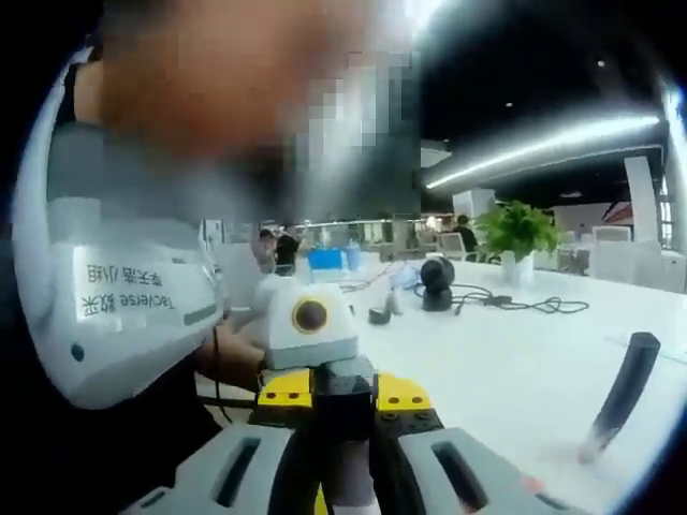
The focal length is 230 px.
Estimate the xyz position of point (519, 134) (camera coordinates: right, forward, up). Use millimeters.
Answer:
(2624, 2445, 2089)

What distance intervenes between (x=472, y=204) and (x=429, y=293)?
4.427 meters

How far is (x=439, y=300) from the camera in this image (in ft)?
1.877

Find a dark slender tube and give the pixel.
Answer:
(623, 392)

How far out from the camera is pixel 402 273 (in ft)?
2.992

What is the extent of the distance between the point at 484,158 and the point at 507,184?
111.9cm

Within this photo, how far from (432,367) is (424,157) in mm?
4069

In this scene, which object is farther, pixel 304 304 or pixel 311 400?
pixel 304 304

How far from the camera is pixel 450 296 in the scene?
575 mm

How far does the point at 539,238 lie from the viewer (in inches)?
23.40

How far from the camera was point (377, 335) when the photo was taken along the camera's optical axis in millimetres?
464

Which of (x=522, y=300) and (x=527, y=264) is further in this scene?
(x=527, y=264)

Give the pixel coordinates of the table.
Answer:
(538, 376)

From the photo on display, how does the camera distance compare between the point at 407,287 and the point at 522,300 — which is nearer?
the point at 522,300

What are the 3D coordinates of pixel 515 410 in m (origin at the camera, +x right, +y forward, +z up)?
(0.187, 0.173, -0.167)

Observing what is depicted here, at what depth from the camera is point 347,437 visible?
79 millimetres

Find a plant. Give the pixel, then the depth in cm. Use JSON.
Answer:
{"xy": [517, 230], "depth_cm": 64.6}

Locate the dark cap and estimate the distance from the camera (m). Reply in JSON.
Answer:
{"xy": [346, 413], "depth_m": 0.081}

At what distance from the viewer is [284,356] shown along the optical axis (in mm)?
171

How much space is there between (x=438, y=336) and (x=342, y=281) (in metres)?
0.717

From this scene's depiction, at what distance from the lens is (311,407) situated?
0.072m
